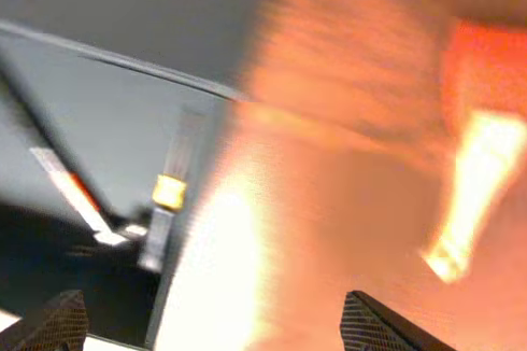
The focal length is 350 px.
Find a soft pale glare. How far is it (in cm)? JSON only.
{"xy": [498, 134], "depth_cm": 24.7}
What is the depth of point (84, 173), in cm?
28.4
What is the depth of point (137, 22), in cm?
24.6
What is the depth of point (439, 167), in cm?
26.7
